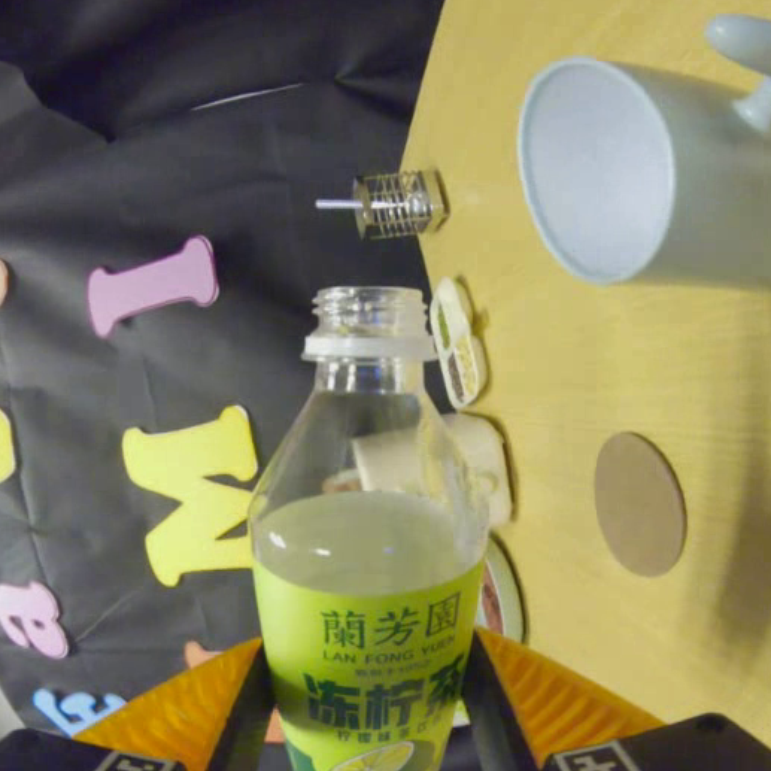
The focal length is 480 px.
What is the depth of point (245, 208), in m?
0.783
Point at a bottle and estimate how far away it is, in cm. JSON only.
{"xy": [367, 530], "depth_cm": 9.8}
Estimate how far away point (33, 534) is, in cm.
82.8
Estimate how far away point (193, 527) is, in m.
0.832
